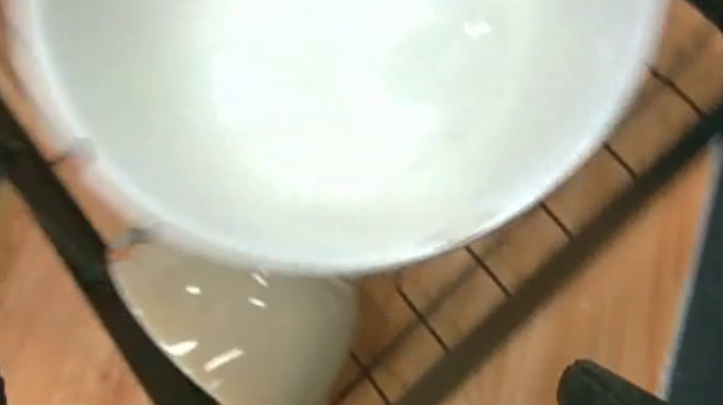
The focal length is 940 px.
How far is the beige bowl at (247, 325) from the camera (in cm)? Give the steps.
Physical span ≈ 8.4 cm
Edges: (140, 322), (343, 363)
Span in pixels = √((343 - 140)² + (363 - 322)²) = 207 px
Depth = focal length × physical span / span in pixels = 940 × 8.4 / 207 = 38.1 cm
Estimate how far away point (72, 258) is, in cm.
45.0
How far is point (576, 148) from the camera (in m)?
0.158
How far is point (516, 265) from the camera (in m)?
0.404
